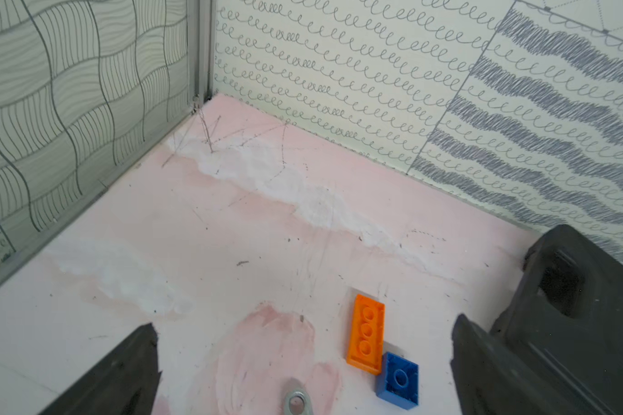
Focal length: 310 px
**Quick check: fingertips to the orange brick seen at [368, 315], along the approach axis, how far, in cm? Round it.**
16 cm.

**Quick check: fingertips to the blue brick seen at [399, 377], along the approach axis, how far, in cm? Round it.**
11 cm.

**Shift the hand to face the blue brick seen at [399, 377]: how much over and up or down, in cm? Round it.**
Right: 8 cm; down: 20 cm.

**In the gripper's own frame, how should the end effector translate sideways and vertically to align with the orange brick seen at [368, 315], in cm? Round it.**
Right: 6 cm; down: 18 cm.

